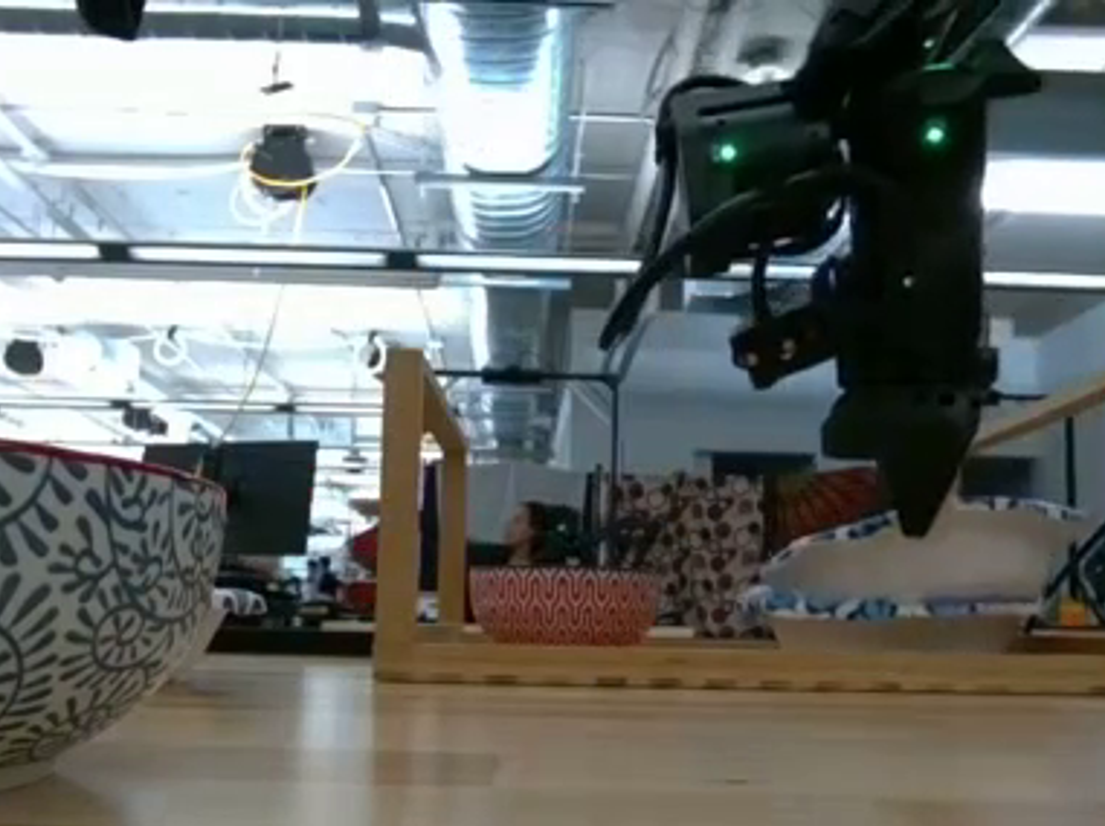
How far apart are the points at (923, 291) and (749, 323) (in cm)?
7.4
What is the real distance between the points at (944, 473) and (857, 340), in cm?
8.5
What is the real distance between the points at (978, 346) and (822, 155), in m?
0.108
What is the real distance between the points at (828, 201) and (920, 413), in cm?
10.4
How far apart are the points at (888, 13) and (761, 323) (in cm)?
13.0
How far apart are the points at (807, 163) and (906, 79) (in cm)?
5.6
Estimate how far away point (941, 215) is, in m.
0.393
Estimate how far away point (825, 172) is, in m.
0.387
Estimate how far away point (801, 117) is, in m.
0.390
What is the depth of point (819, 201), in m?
0.393
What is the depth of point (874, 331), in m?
0.427
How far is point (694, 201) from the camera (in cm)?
39.2
